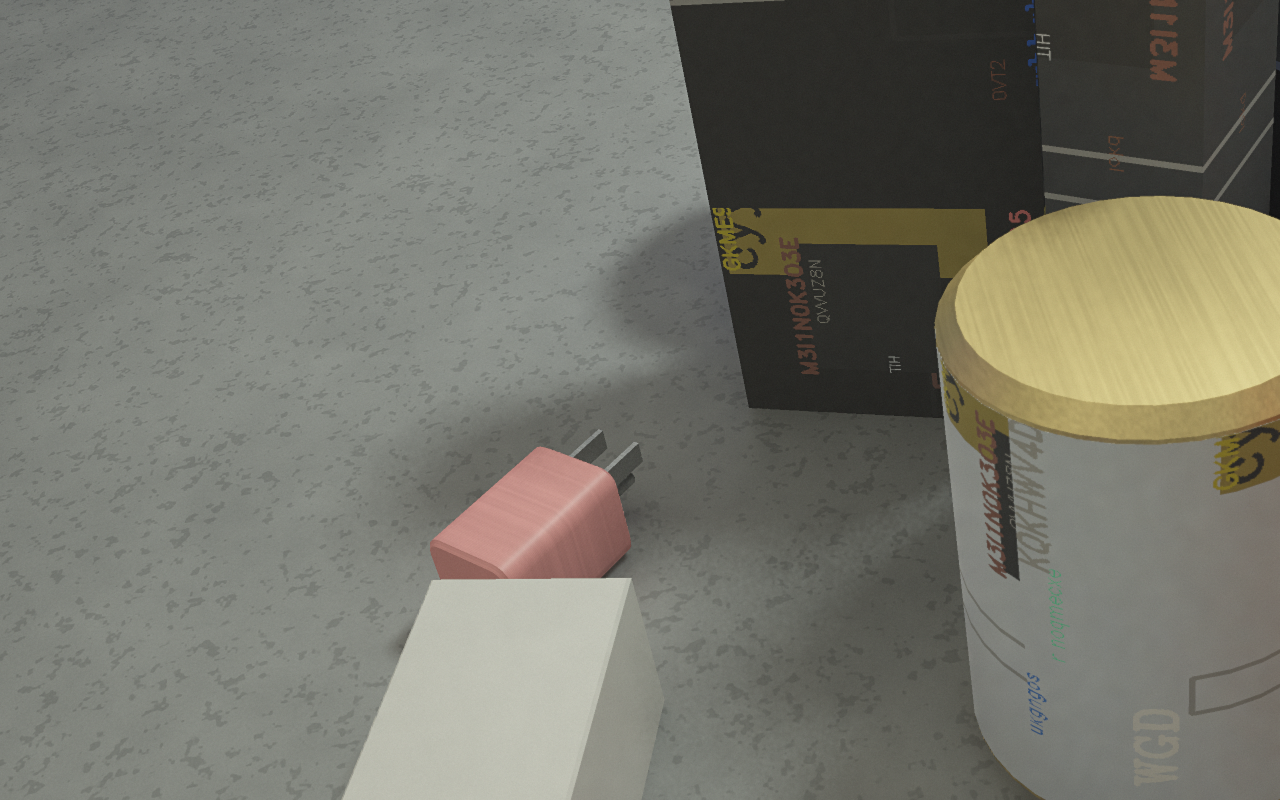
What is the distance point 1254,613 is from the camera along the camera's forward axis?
0.922 feet

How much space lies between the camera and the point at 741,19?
38.3 cm

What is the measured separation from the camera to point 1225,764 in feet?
0.99

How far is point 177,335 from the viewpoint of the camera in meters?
0.56

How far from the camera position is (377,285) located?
1.839 ft

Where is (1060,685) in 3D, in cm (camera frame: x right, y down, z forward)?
(8.0, 5.5, 30.1)

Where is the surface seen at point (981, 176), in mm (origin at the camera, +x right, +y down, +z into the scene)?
(84, -55, 388)

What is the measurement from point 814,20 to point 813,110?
0.079ft

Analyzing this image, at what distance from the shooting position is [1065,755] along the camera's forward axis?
31.3cm

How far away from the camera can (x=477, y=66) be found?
69.8cm

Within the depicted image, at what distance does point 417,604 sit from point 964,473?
179 mm

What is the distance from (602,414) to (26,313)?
0.837 feet

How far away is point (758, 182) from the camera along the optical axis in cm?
41.0

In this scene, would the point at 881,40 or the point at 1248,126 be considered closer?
the point at 1248,126

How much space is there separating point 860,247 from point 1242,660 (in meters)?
0.16

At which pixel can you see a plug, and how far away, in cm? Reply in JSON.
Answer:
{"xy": [544, 519], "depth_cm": 39.3}

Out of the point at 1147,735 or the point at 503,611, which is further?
the point at 503,611

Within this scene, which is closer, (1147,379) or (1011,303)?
(1147,379)
